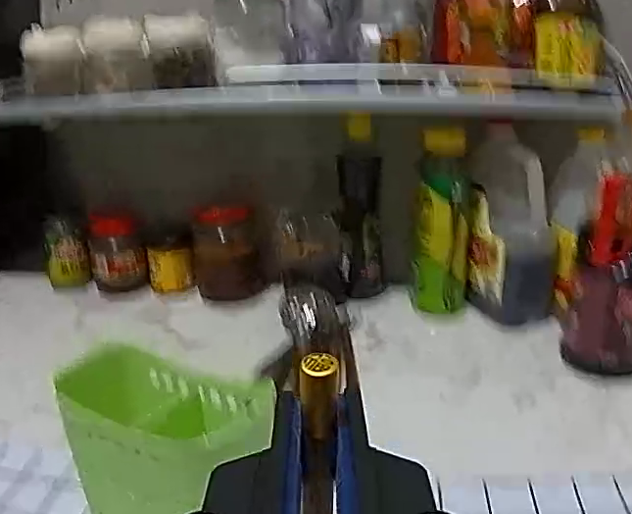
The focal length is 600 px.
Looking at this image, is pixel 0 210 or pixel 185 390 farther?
pixel 0 210

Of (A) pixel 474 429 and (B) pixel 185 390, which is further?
(A) pixel 474 429

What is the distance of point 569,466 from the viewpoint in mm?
478

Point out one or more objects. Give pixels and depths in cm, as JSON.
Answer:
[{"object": "green plastic utensil basket", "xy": [160, 446], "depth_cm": 32.8}, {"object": "spoon", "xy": [312, 313], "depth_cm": 73.8}, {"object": "marble counter", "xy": [505, 377], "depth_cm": 63.1}]

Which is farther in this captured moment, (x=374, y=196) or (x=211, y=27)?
(x=374, y=196)

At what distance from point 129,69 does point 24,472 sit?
19.56 inches

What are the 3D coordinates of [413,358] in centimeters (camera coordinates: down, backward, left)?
(11.6, -67.7, -11.2)

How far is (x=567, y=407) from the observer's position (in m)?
0.566

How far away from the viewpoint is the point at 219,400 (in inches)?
15.85

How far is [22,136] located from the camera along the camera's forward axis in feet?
2.706

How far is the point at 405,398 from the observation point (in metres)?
0.596

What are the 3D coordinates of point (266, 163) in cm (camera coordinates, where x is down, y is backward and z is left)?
(-12.9, -82.5, 6.9)

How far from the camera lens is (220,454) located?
0.327 metres

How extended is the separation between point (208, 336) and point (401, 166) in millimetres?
333

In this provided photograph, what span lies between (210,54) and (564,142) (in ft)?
1.517

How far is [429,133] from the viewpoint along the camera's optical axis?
0.735m

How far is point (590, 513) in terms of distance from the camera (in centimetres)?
41.9

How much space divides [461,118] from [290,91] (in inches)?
8.83
